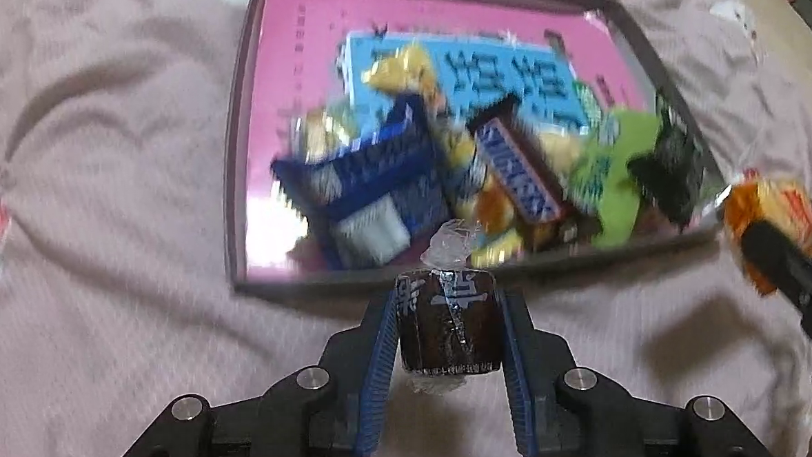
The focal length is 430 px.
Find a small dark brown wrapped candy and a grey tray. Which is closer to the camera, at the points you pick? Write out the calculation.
Small dark brown wrapped candy: at (449, 320), depth ≈ 10.9 cm
Grey tray: at (240, 144), depth ≈ 18.6 cm
Comparison: 10.9 < 18.6
Answer: small dark brown wrapped candy
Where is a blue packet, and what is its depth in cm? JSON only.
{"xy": [371, 185], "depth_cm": 16.8}
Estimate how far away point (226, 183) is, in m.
0.16
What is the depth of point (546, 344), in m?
0.09
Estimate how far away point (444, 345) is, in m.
0.11
